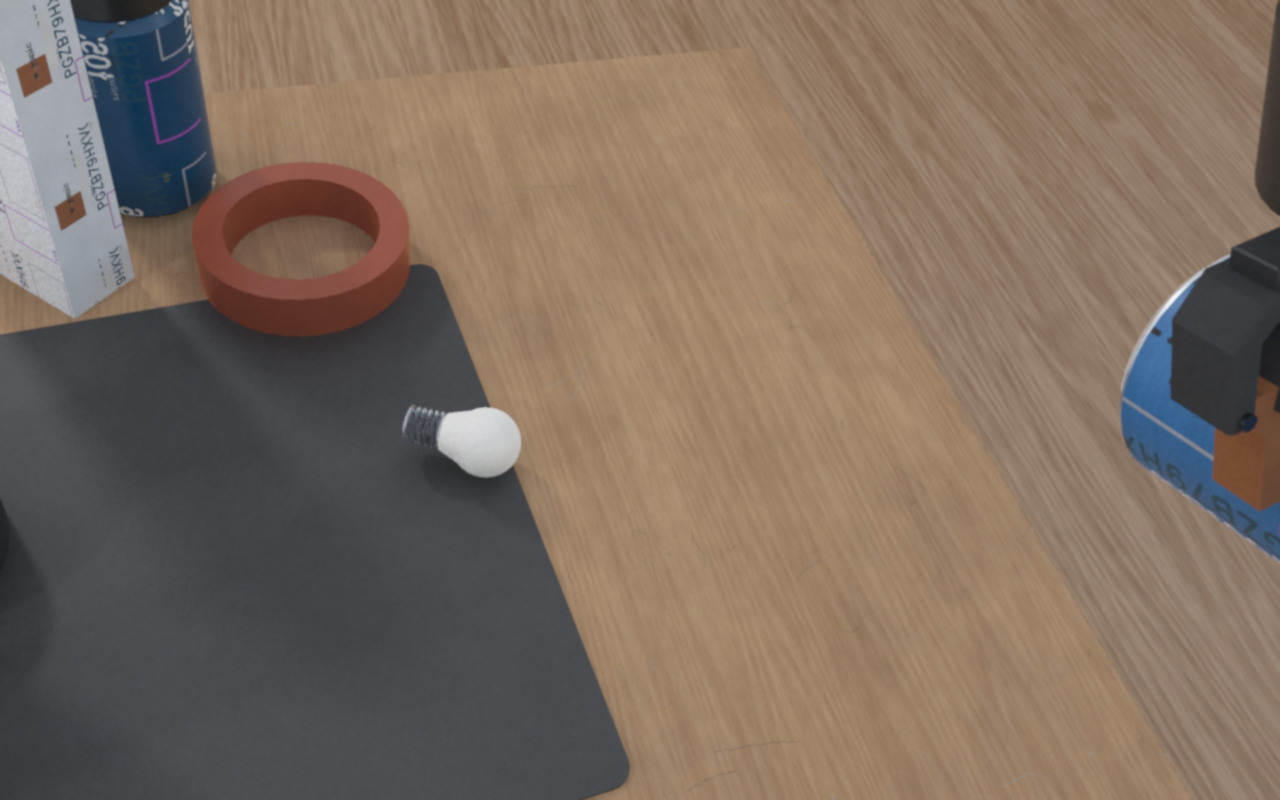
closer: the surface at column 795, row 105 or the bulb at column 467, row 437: The bulb at column 467, row 437.
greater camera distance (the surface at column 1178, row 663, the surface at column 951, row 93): The surface at column 951, row 93.
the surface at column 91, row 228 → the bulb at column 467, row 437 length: 8 in.
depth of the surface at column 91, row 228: 25 in.
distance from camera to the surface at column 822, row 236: 30 in.
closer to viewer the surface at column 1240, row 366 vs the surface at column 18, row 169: The surface at column 1240, row 366.
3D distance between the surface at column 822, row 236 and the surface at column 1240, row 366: 18 in.
